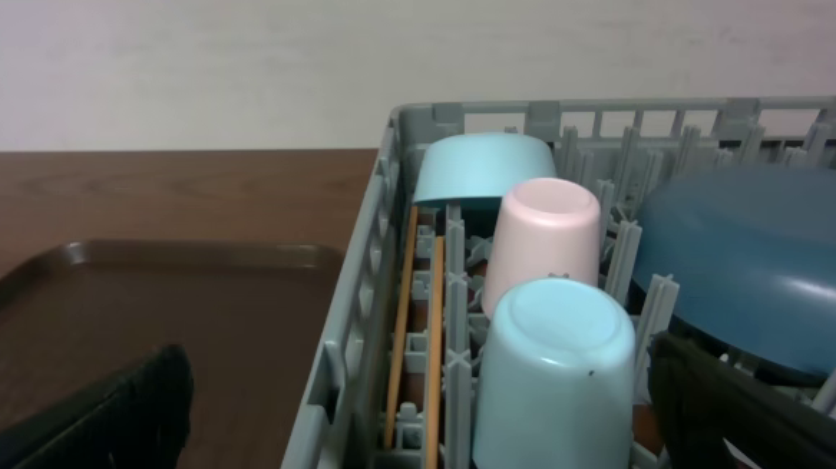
1. how far do I still have to push forward to be even with the light blue cup
A rough figure will do. Use a full sentence.
In the pointing direction, the distance still to close between the jaws and the light blue cup is 62 mm.
2. Do we move right or left to line up with the light blue cup? Use a full sentence.
With respect to the fingers, the light blue cup is located on the right.
